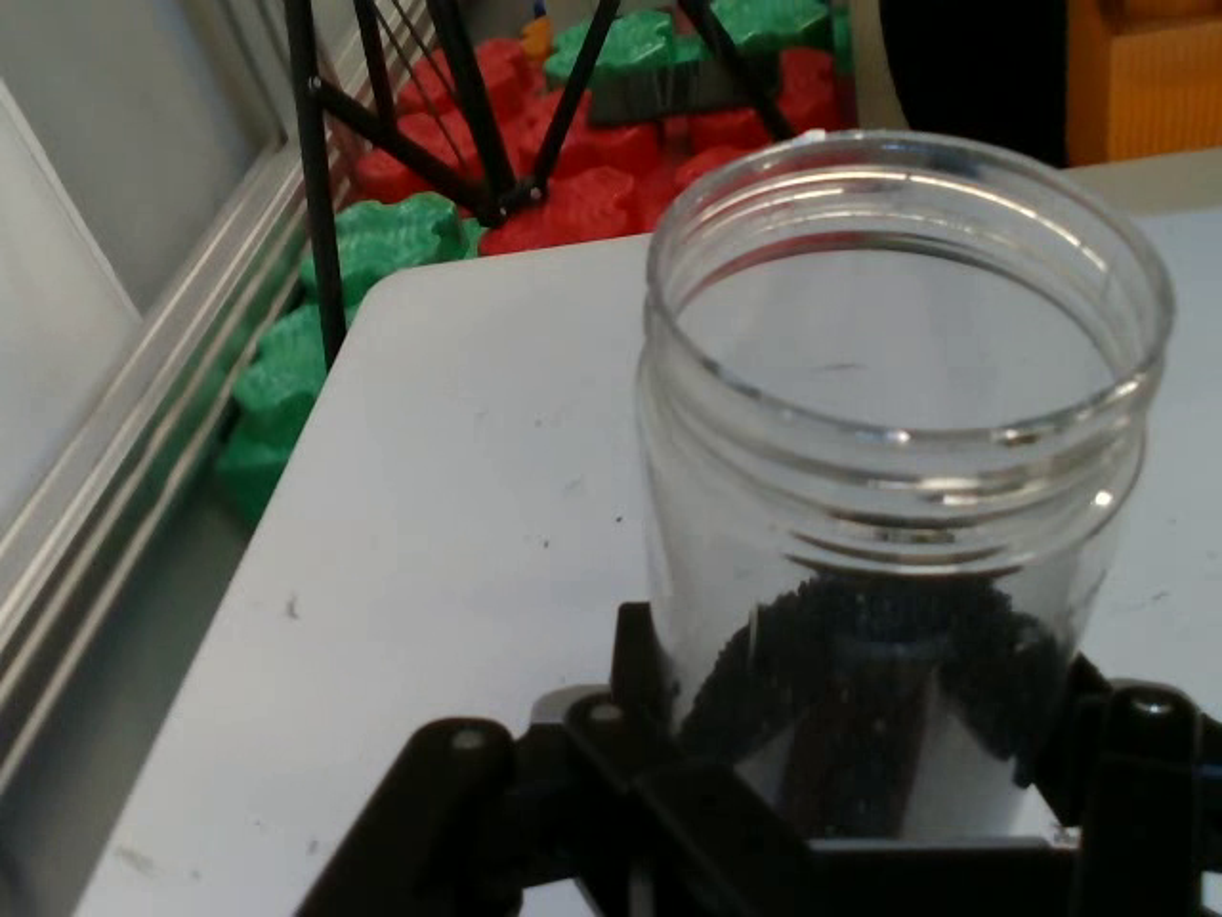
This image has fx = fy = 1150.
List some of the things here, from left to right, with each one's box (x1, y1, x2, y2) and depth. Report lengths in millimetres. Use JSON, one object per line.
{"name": "green plastic block", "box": [216, 418, 290, 525], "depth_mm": 818}
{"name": "black metal tripod", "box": [284, 0, 792, 367], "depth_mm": 901}
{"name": "green plastic block", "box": [300, 193, 466, 309], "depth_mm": 935}
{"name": "red plastic block", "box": [355, 149, 428, 204], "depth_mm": 1018}
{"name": "red plastic block", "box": [397, 52, 454, 113], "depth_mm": 1133}
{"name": "red plastic block", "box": [397, 111, 481, 178], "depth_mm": 1078}
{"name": "red plastic block", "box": [475, 38, 533, 88], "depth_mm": 1208}
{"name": "red plastic block", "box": [479, 208, 554, 256], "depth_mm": 889}
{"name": "red plastic block", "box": [544, 166, 638, 245], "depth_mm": 901}
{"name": "red plastic block", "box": [588, 124, 663, 178], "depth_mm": 966}
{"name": "red plastic block", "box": [636, 164, 680, 231], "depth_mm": 928}
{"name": "green plastic block", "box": [672, 34, 710, 63], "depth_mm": 1099}
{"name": "red plastic block", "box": [674, 147, 748, 191], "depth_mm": 909}
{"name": "red plastic block", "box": [689, 109, 771, 153], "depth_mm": 941}
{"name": "red plastic block", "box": [779, 48, 842, 132], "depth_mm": 943}
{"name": "orange box", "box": [1065, 0, 1222, 166], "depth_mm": 699}

